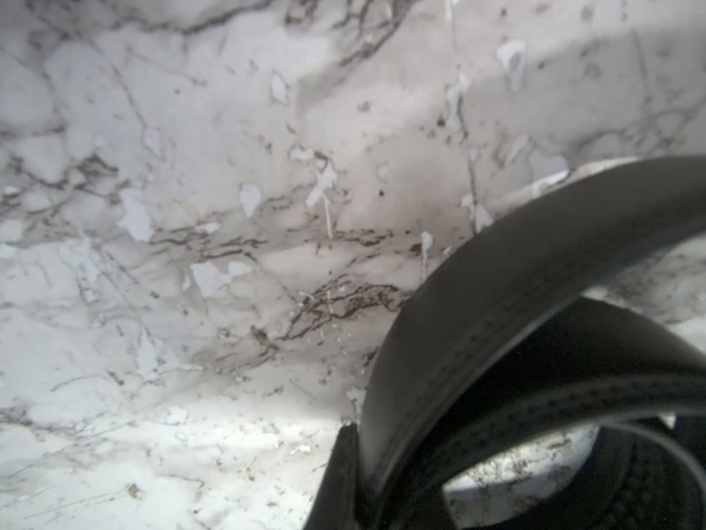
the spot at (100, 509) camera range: 124mm.
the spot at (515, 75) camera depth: 69mm.
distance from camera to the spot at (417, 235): 83mm.
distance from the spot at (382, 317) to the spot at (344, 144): 48mm.
